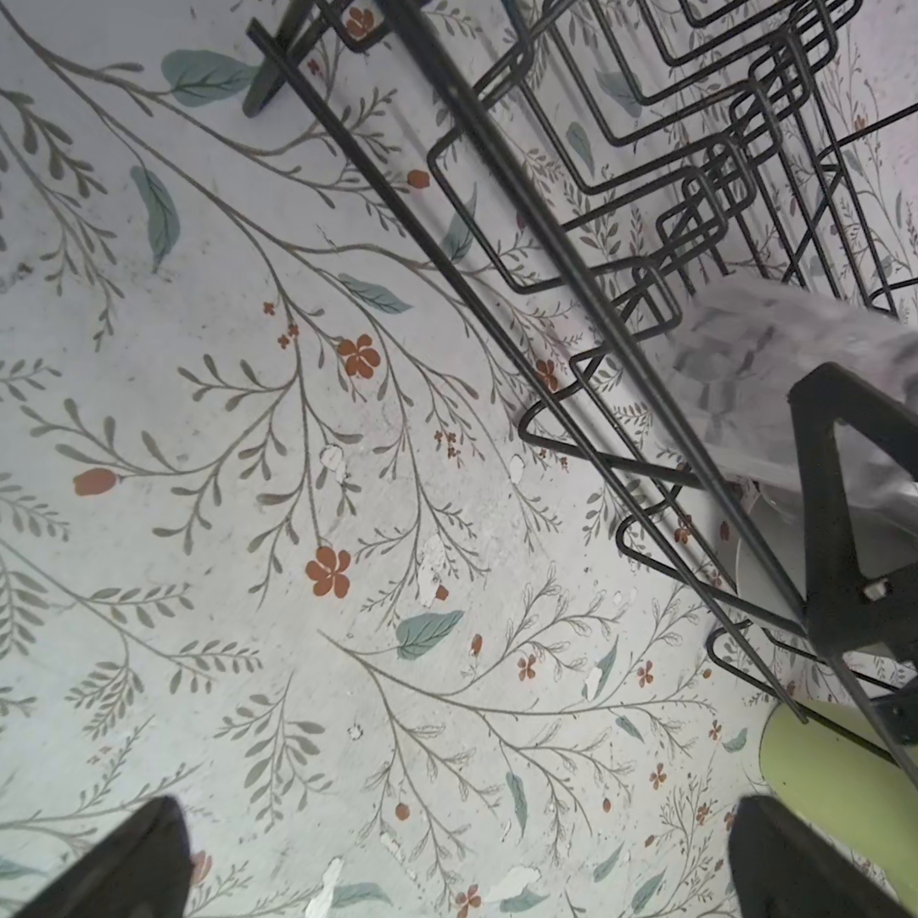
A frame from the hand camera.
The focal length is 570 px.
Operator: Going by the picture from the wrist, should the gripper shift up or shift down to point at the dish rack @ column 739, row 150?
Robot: It's up.
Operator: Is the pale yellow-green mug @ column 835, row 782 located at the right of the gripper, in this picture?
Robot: yes
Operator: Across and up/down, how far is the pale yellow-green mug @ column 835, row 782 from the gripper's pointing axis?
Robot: Go 8.9 inches to the right and 8.2 inches down.
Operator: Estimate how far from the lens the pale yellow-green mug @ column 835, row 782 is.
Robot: 13.5 inches or so.
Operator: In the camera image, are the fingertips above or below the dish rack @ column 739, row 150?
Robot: In the camera image, the fingertips are below the dish rack @ column 739, row 150.
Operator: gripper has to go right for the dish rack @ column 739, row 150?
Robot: yes
